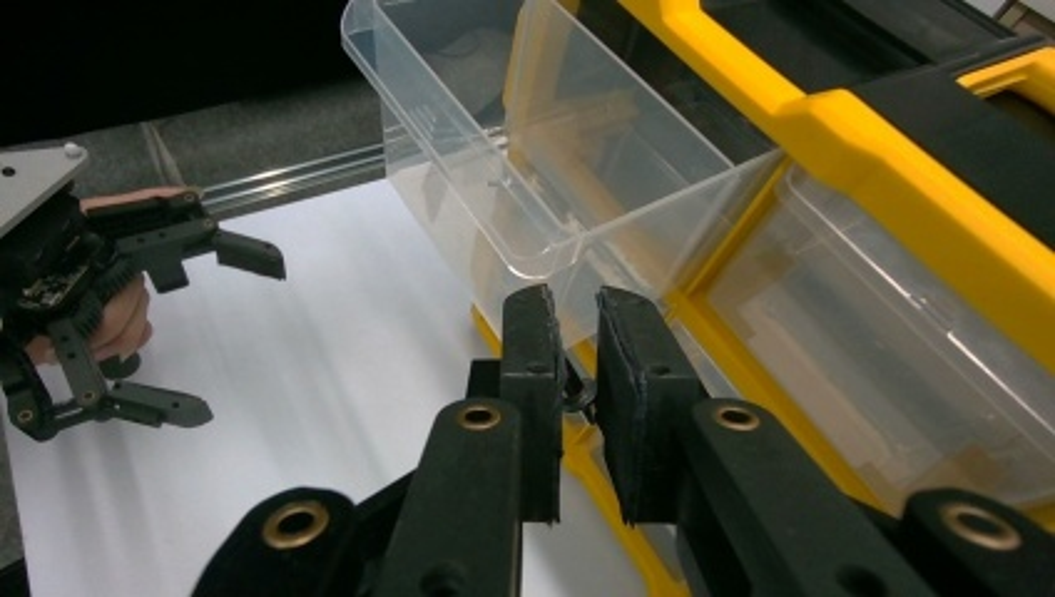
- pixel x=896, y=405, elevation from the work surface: 24.9 centimetres
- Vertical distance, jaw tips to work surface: 29.7 centimetres
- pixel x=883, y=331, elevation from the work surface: 26.7 centimetres
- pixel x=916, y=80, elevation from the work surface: 31.4 centimetres
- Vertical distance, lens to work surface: 39.0 centimetres
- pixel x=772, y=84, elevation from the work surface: 30.6 centimetres
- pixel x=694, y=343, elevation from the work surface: 20.1 centimetres
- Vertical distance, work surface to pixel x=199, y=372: 0.0 centimetres
